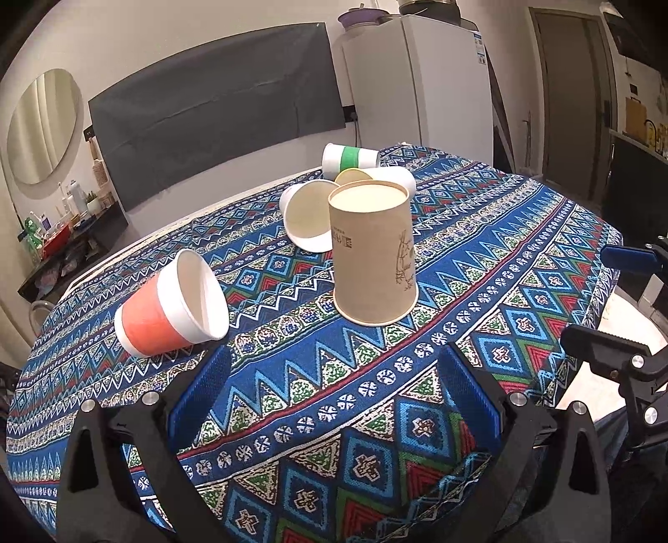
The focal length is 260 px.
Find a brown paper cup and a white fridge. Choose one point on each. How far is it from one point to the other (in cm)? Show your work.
Brown paper cup: at (370, 214), depth ≈ 13.8 cm
White fridge: at (418, 74), depth ≈ 67.4 cm
Gap across the image ≈ 72.0 cm
Depth gap = 67.4 - 13.8 = 53.6 cm
Straight-line distance = √(gap across the image² + depth gap²) = √(72.0² + 53.6²) = 89.8 cm
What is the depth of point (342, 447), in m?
0.12
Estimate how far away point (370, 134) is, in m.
1.12
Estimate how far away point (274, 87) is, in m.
0.92
